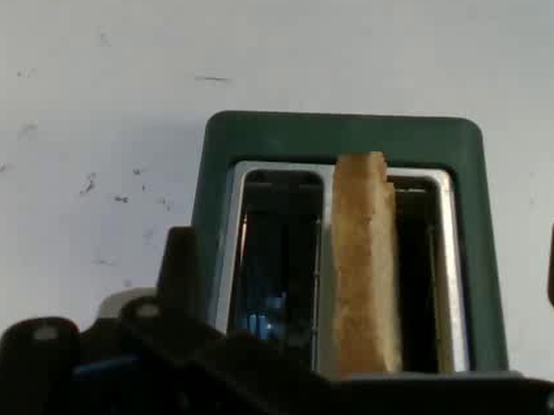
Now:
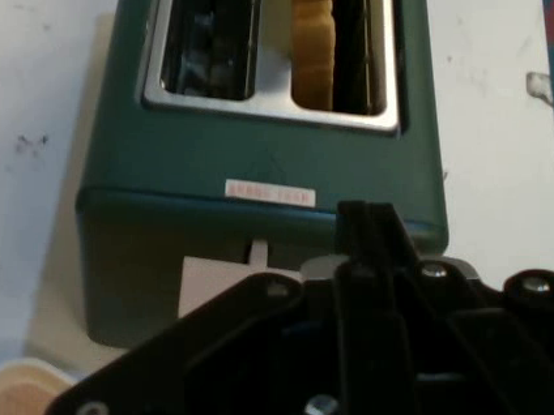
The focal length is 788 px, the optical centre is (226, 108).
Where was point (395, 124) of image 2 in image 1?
out of view
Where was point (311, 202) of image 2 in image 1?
out of view
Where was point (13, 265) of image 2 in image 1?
out of view
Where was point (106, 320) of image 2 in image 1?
out of view
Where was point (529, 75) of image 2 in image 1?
out of view
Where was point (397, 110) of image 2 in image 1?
out of view
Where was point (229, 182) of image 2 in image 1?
out of view
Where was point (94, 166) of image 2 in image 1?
out of view
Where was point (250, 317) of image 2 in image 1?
out of view
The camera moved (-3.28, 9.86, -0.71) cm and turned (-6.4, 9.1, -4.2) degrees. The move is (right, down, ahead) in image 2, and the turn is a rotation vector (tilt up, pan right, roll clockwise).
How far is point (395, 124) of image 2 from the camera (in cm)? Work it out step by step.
In image 1: out of view, so can't triangulate
Estimated depth: about 28.4 cm
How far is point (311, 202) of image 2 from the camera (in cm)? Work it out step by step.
In image 1: out of view, so can't triangulate
Estimated depth: about 26.3 cm
